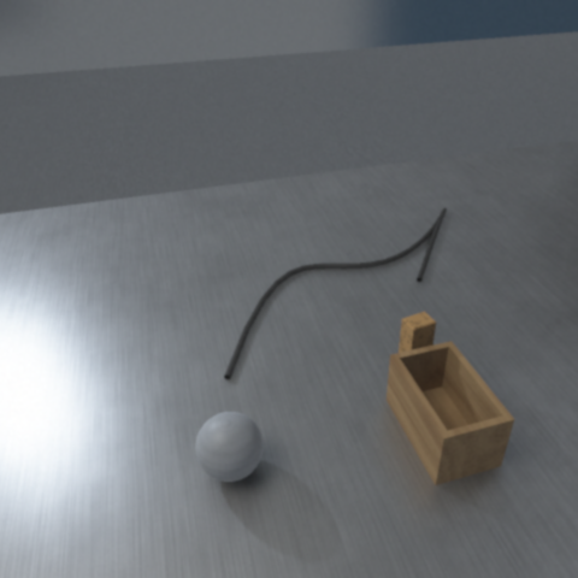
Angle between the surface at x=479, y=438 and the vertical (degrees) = 0
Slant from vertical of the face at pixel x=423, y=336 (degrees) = 0
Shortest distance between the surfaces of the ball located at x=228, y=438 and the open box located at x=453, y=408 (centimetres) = 9.2
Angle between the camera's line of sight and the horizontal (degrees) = 35
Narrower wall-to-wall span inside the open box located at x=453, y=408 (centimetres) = 3.6
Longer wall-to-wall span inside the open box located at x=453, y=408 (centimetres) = 6.4
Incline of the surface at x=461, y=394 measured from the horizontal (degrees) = 90
